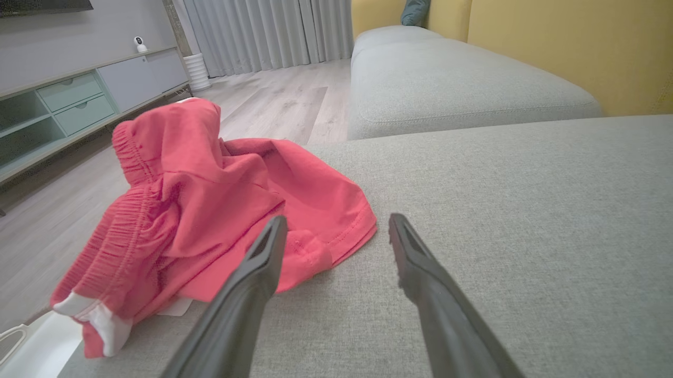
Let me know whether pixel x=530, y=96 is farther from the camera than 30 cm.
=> yes
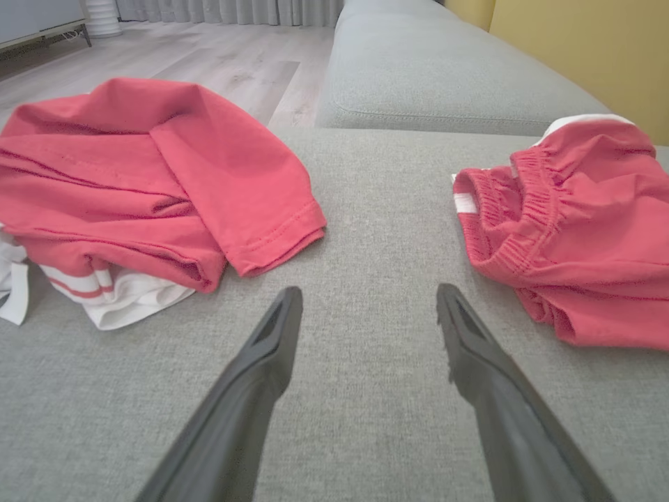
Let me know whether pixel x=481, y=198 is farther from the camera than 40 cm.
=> no
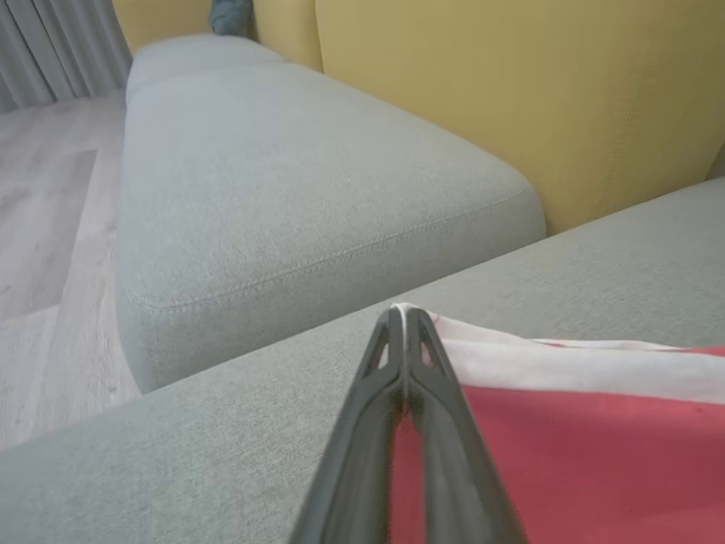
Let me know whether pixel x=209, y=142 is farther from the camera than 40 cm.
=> yes
